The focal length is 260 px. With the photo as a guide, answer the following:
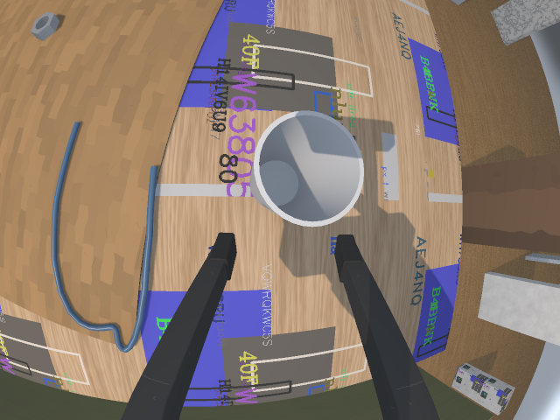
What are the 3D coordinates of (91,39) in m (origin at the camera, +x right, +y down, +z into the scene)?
(-0.209, -0.188, 0.185)

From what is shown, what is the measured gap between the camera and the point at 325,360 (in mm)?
253

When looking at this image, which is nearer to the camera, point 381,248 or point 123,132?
point 123,132

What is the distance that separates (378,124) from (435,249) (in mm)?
176

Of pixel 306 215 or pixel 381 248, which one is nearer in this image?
pixel 306 215

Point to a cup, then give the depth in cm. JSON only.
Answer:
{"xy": [307, 169], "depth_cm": 21.7}

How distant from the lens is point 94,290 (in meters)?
0.193

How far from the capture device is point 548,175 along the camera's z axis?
26.12 inches

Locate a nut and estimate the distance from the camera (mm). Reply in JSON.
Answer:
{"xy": [52, 30], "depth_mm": 163}

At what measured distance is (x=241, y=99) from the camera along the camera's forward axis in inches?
9.10

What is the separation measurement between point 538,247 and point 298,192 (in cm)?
123.2

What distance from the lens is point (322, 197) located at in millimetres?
189

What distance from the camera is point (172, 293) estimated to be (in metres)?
0.215

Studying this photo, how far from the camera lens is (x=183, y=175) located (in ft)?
0.717

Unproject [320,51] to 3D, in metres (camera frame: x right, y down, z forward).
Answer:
(0.046, -0.181, 0.252)

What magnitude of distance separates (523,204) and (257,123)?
4.177ft

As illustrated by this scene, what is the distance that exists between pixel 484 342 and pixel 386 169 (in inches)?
82.09

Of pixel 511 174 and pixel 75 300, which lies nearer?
pixel 75 300

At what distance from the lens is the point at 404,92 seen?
0.281 meters
